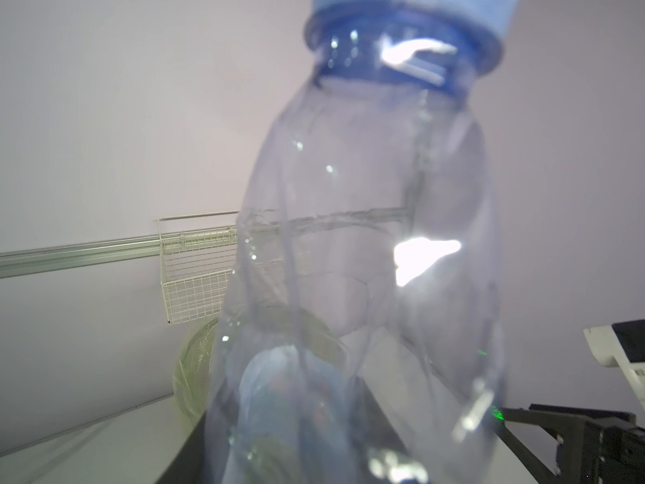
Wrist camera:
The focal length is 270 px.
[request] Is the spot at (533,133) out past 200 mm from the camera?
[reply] yes
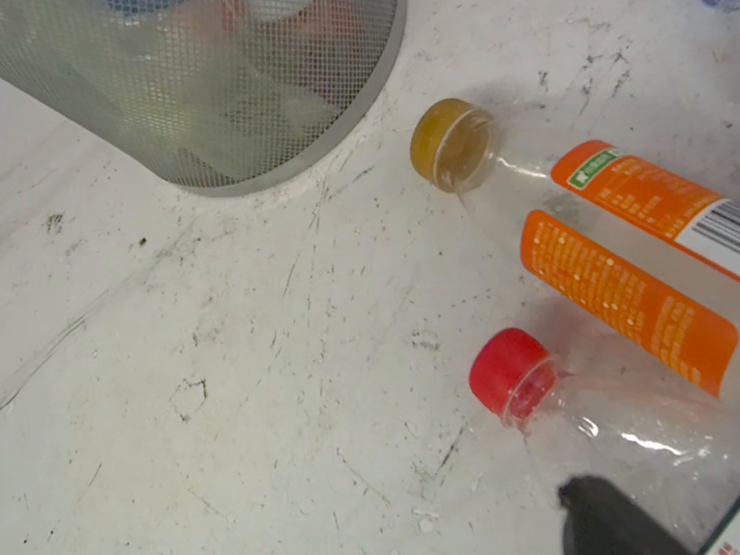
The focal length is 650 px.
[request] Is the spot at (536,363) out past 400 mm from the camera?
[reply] no
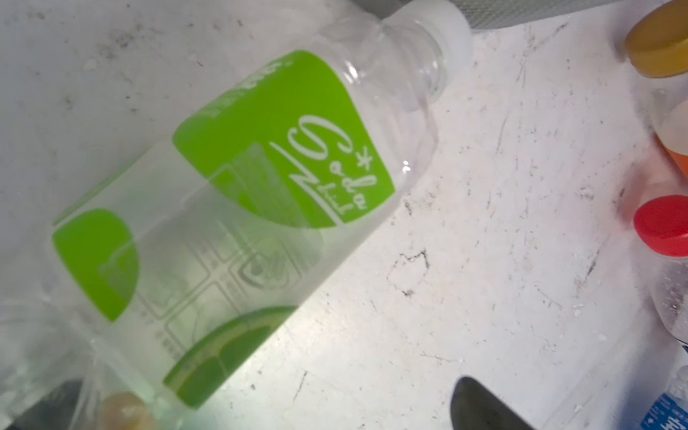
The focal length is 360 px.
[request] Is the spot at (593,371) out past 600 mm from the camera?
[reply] no
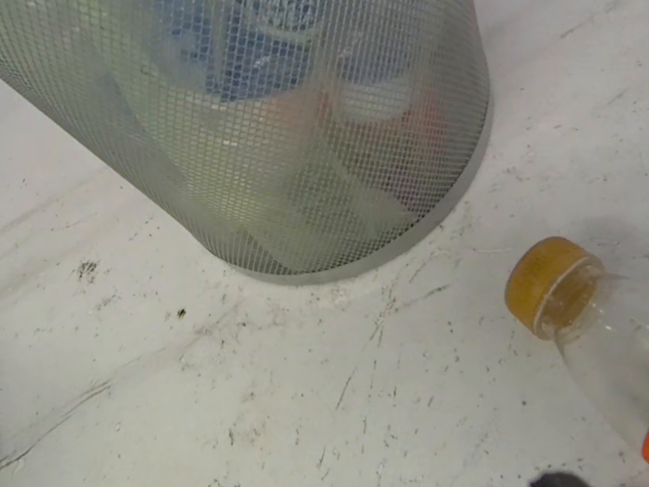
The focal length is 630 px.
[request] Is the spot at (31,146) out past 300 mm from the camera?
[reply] yes
